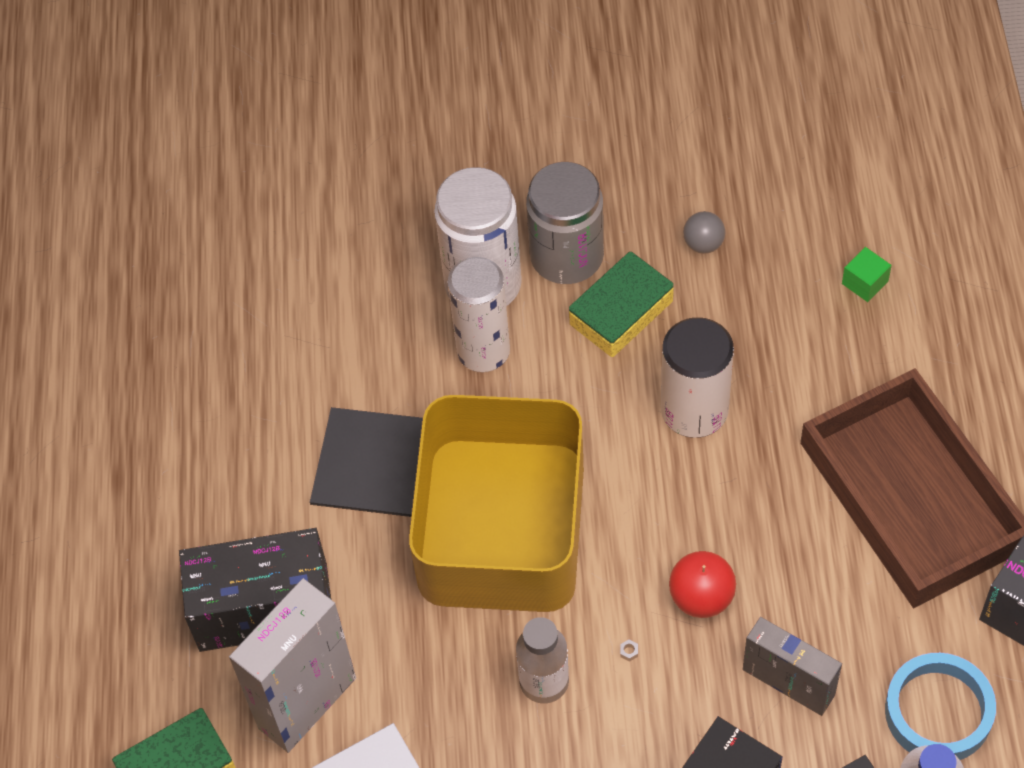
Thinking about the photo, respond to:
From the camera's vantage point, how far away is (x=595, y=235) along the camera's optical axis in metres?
2.113

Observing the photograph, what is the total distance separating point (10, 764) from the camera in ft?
6.360

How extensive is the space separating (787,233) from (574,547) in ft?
1.472

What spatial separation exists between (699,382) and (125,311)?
1.982ft

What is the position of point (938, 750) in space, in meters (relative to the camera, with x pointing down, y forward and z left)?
(0.304, 1.781, -0.354)

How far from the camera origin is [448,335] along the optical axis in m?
2.146

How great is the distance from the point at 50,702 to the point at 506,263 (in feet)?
1.963

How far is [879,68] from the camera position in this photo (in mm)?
2290

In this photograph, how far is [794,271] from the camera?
2165 millimetres

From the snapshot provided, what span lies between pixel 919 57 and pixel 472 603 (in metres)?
0.790

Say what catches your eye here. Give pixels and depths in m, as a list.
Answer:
- can [479, 314]: 2.025 m
- box [791, 666]: 1.878 m

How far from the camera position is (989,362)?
2102 millimetres

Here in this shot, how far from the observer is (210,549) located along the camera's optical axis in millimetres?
1951

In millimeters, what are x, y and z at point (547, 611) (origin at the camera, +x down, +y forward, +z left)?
(211, 1989, -33)

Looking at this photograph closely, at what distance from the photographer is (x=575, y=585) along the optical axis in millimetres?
1999

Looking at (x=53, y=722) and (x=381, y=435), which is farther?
(x=381, y=435)

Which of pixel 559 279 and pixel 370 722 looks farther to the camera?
pixel 559 279
